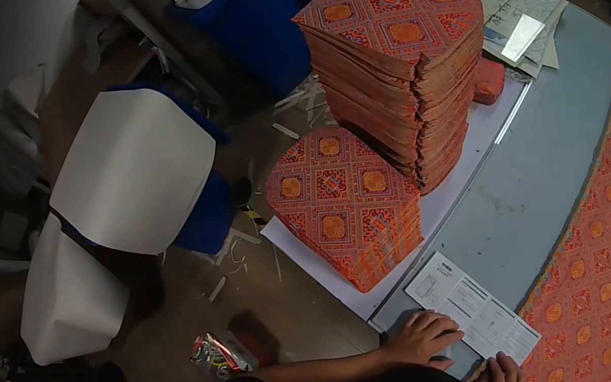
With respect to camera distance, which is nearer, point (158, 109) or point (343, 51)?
point (343, 51)

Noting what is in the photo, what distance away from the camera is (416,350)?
18.09 inches

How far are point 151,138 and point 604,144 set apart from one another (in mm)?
1455

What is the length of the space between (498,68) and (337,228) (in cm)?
56.6

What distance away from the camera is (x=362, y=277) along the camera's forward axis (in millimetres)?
483

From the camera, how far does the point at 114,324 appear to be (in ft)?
4.814

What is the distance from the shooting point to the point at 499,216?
1.763 feet

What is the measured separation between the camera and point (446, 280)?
52.9 centimetres

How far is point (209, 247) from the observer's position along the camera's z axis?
181.5 cm

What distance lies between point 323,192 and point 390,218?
0.367 ft

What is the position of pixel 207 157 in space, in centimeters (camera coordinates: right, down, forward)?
(-42.4, -14.5, 130.9)

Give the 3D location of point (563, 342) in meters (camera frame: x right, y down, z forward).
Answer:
(0.480, 0.277, 0.385)

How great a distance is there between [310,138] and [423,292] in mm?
350

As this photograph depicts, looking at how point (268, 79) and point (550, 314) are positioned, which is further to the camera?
point (268, 79)

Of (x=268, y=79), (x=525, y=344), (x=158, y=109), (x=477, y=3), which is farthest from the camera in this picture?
(x=268, y=79)

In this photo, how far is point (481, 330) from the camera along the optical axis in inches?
18.31

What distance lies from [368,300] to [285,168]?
30.1 centimetres

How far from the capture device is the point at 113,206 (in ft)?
3.439

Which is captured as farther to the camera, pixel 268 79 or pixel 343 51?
pixel 268 79

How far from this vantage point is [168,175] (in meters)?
1.159

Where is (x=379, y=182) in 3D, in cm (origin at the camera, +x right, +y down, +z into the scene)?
(11.1, -1.3, 46.3)

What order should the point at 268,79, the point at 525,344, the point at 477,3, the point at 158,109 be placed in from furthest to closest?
1. the point at 268,79
2. the point at 158,109
3. the point at 525,344
4. the point at 477,3

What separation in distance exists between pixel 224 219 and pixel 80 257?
92.0cm
